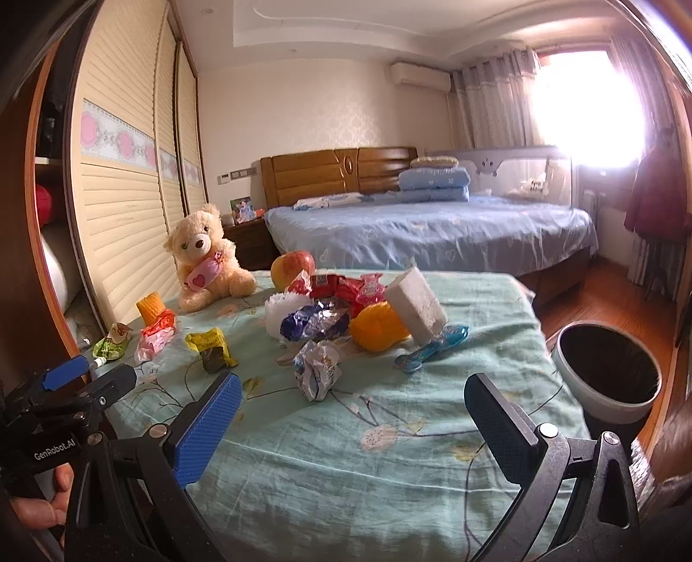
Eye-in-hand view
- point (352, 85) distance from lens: 2.317 meters
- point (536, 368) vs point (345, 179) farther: Point (345, 179)
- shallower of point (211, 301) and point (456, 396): Point (456, 396)
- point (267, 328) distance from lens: 0.365 meters
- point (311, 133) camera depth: 2.377 meters
